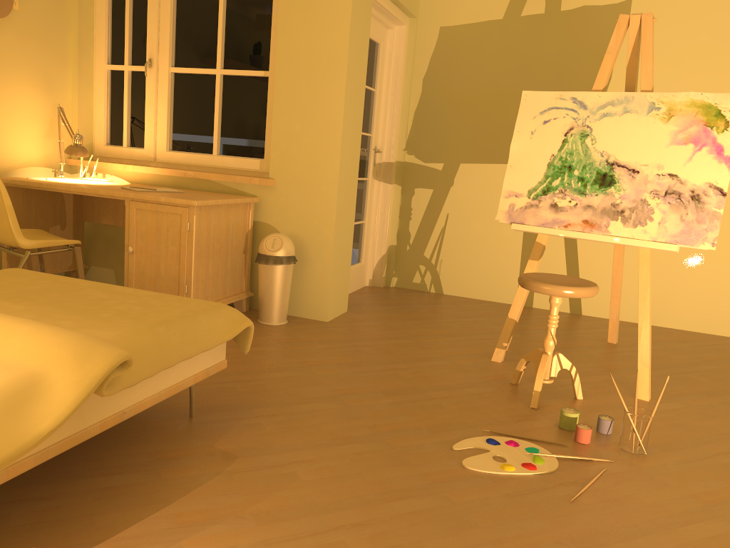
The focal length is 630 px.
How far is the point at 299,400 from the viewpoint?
2620 millimetres

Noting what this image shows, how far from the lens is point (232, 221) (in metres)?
3.73

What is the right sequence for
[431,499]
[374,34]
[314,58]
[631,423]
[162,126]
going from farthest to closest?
[374,34] > [162,126] > [314,58] > [631,423] > [431,499]

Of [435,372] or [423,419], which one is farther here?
[435,372]

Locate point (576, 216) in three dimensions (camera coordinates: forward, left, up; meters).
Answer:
(3.17, -1.06, 0.29)

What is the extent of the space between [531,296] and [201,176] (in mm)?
2591

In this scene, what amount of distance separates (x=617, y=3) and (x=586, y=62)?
0.43 meters

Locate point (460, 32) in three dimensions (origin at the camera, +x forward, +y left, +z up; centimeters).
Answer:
(476, -72, 182)

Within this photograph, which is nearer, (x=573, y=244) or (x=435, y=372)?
(x=435, y=372)

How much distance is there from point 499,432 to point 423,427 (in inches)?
11.6

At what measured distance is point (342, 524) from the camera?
5.78 ft

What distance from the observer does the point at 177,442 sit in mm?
2157

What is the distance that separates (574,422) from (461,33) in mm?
3281

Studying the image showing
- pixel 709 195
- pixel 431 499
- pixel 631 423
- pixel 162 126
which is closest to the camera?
pixel 431 499

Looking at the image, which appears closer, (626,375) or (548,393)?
(548,393)

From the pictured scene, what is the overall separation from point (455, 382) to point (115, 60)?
126 inches

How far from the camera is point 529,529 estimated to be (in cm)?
182

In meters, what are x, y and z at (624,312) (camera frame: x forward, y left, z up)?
(4.65, -1.91, -0.29)

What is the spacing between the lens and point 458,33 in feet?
15.6

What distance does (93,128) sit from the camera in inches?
176

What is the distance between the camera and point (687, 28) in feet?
14.0

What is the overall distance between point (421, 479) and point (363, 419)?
0.49 m

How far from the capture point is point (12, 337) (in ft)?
5.45
